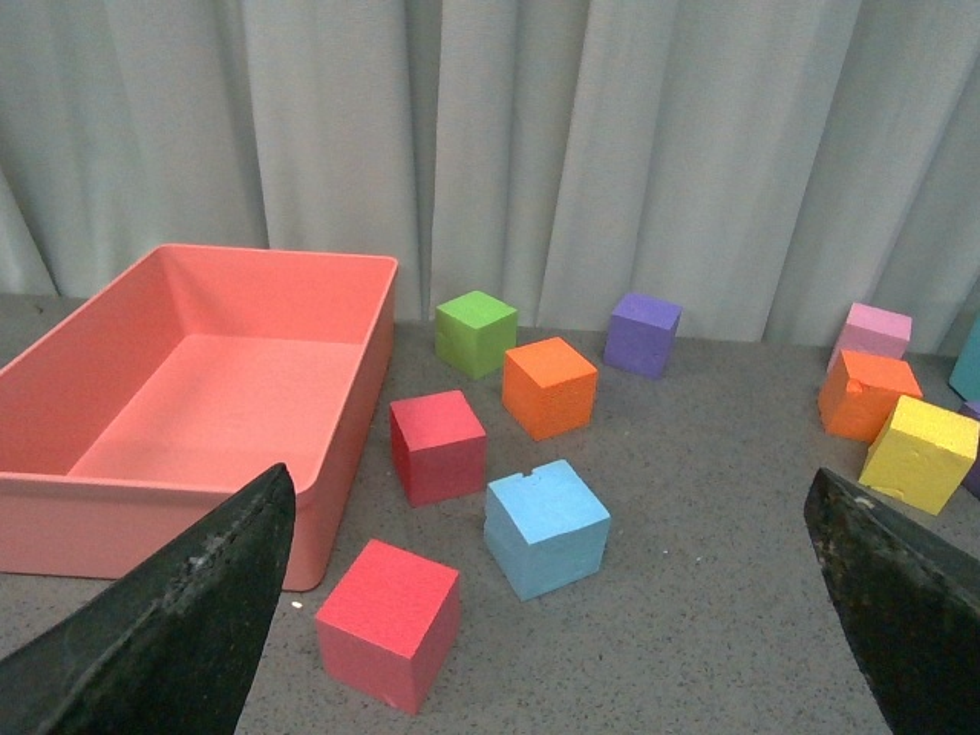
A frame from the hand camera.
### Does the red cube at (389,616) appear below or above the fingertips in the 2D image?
In the 2D image, the red cube at (389,616) is below the fingertips.

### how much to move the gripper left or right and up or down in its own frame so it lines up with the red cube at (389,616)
To line the gripper up with the red cube at (389,616) in its own frame, it should move 6 centimeters to the left and 21 centimeters down.

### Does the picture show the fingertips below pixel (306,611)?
No.

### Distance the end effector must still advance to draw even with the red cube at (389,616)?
Along the gripper's pointing direction, the red cube at (389,616) lies ahead of the fingertips by 14 centimeters.

